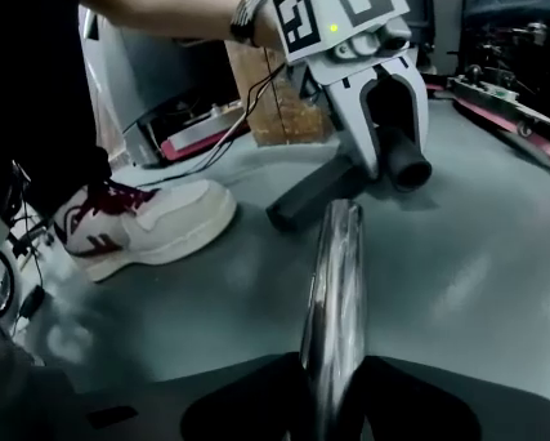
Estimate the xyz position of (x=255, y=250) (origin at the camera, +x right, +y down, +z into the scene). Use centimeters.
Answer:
(-1.9, 2.9, 19.1)

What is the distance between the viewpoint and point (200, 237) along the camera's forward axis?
21.1cm

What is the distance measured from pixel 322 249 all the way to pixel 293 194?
8.5 cm

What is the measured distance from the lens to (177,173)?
19.04 inches

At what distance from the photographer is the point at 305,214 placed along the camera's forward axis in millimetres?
184

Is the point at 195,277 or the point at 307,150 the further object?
the point at 307,150

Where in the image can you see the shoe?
(144, 218)

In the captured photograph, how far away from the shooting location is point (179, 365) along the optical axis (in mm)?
126

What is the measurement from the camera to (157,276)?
0.214m

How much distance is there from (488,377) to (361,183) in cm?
19.9

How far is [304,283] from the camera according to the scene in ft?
0.478

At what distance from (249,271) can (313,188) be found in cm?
9.7

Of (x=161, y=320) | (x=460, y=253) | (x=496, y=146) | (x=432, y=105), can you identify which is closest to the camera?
(x=460, y=253)

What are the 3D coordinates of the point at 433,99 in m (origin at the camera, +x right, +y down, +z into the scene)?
(0.558, -0.503, 0.551)

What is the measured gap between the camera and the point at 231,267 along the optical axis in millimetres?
185

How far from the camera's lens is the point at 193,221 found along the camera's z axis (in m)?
0.204

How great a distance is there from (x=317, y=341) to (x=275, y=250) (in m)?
0.105
